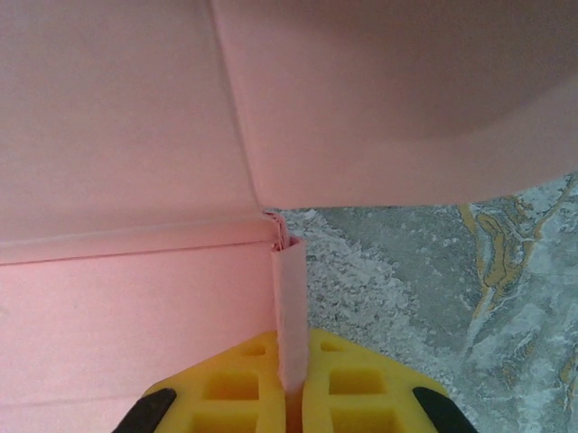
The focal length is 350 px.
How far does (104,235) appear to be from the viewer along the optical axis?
0.377 ft

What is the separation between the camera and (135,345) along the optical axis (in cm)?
11.3

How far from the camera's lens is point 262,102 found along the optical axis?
108 millimetres

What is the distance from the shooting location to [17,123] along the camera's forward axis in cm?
10.7

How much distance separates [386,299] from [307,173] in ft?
0.147

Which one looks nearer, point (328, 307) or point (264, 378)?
point (264, 378)

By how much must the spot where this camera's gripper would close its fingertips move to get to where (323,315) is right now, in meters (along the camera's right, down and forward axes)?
(0.009, -0.006, 0.012)

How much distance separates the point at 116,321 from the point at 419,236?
0.100m

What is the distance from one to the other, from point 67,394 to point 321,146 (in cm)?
11.1

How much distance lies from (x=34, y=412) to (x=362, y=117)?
0.136 meters

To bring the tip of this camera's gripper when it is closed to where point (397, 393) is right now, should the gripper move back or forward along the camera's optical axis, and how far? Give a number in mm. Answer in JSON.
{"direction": "back", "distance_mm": 32}

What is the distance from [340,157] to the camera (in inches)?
4.21

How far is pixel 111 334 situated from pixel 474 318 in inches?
4.49

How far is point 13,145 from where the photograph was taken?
10.6 cm

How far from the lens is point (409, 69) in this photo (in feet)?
0.341

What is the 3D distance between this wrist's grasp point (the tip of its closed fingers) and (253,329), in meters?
0.020

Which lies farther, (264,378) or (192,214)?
(192,214)

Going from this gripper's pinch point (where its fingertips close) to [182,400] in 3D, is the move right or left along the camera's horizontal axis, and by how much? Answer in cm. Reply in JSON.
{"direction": "left", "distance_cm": 2.0}

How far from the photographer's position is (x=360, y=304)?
0.347ft

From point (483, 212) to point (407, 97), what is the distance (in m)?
0.041

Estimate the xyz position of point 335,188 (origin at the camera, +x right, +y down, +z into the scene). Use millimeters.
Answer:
(14, -9, 108)

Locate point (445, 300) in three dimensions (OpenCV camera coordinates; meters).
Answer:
(0.047, 0.025, 0.106)

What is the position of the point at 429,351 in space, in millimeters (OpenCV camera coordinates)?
(42, 41, 106)

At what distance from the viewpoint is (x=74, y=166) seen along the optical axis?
110mm

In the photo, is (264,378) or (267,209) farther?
(267,209)
